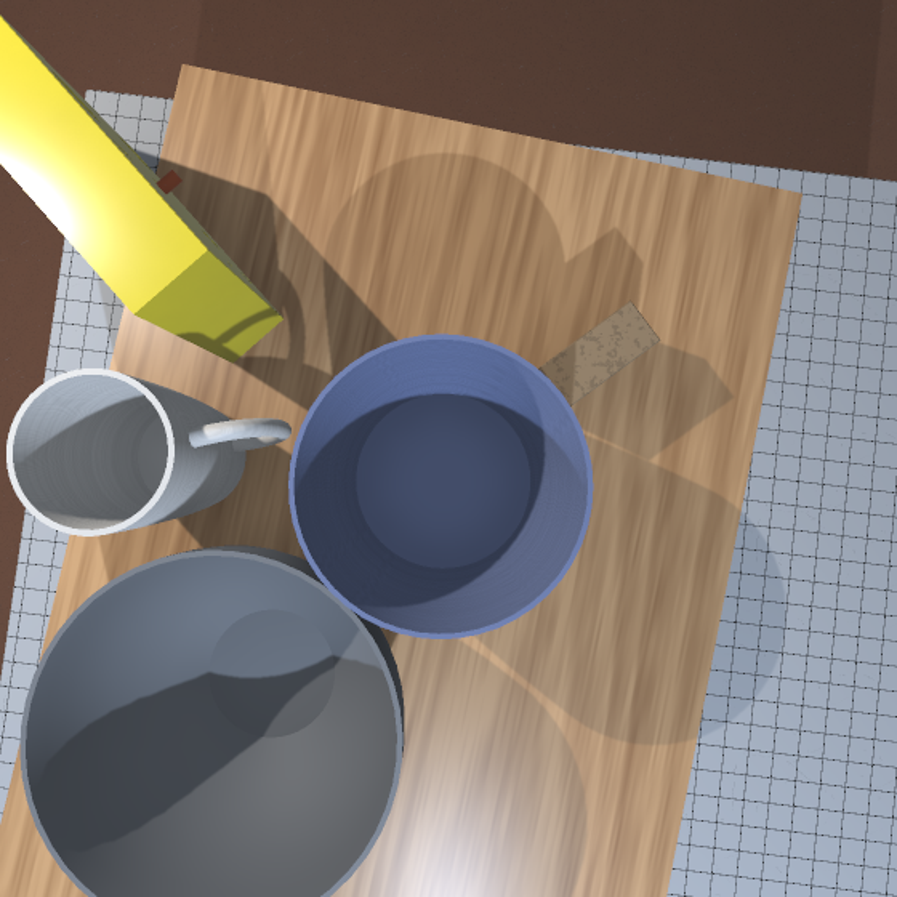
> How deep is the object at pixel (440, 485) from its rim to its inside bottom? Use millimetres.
~107 mm.
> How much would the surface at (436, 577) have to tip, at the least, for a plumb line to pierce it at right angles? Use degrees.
~79°.
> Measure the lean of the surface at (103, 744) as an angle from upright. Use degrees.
~22°.
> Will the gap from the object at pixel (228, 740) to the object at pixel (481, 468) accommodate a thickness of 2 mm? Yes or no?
Yes.
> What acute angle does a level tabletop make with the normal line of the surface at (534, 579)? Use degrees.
~2°.
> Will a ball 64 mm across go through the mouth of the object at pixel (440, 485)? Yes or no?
Yes.
